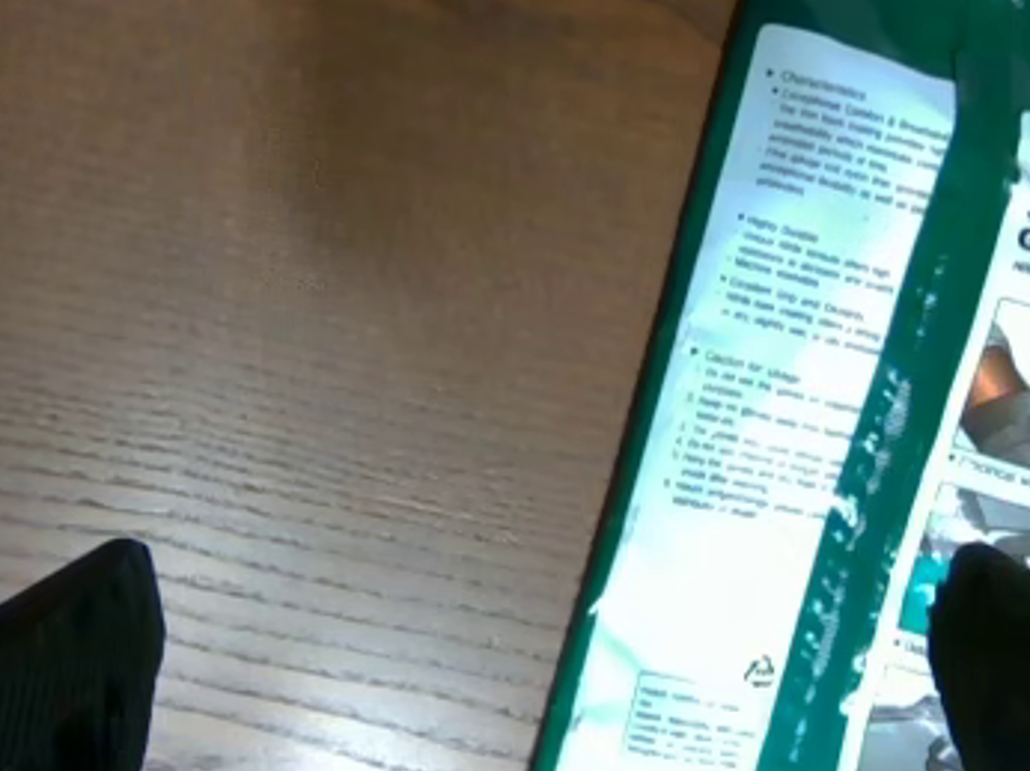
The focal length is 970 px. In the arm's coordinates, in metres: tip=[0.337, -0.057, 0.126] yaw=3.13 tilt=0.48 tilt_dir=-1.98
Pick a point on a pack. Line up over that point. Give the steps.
Pack: pixel (906, 391)
Spot straight below the gripper: (424, 383)
Error right in the picture ≈ 0.115 m
Error up in the picture ≈ -0.002 m
Picture right, in the arm's axes = (cos(yaw), sin(yaw)) = (cos(3.13), sin(3.13)) = (-1.000, 0.012)
Picture up, in the arm's axes = (-sin(yaw), cos(yaw)) = (-0.012, -1.000)
Move = error right * picture right + error up * picture up = 0.115 * (-1.000, 0.012) + (-0.002) * (-0.012, -1.000) = (-0.115, 0.003) m
Target = tip + move = (0.337, -0.057) + (-0.115, 0.003) = (0.222, -0.054) m
Distance to move = sqrt((-0.115)^2 + 0.003^2) = 0.115 m
Lined up already (within 0.02 m)? 0.115 >= 0.02, so no
